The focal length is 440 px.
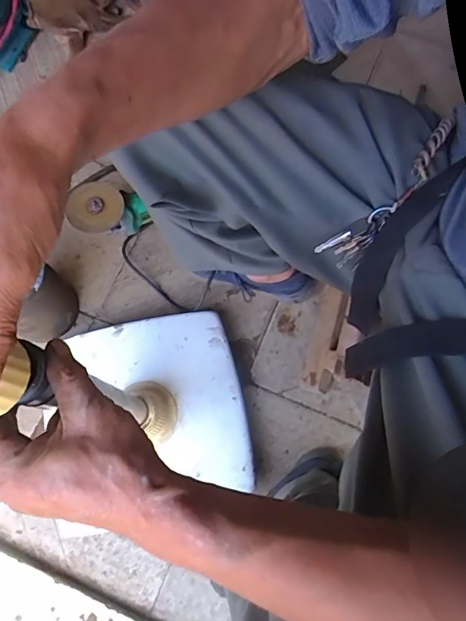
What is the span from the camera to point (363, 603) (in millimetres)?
219

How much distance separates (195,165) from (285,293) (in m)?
0.41

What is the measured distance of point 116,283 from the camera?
2.793 ft

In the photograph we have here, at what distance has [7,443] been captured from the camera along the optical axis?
0.831ft

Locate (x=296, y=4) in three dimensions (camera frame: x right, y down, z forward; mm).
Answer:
(45, -215, 310)

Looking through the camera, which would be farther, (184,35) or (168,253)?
(168,253)

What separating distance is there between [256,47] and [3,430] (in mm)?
299

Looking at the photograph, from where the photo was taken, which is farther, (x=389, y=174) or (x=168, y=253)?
(x=168, y=253)

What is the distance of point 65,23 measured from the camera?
1.00 meters

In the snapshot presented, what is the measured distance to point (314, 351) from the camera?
776mm

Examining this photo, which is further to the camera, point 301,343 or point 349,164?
point 301,343

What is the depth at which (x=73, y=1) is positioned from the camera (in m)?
1.00

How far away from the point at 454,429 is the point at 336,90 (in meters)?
0.42

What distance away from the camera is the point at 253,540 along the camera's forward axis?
23.7 cm

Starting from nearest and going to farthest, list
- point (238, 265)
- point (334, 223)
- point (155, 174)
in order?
point (155, 174) → point (334, 223) → point (238, 265)

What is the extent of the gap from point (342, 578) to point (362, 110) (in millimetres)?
398

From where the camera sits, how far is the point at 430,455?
53.0 centimetres

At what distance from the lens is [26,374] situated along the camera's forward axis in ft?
0.83

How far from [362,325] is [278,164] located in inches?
8.81

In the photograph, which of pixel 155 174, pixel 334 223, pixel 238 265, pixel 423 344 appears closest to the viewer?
pixel 423 344

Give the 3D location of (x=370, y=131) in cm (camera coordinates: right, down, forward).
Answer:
(13.4, -17.5, 42.8)

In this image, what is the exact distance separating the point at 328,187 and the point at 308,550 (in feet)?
1.12

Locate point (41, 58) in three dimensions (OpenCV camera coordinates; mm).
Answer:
(-437, -575, 1003)
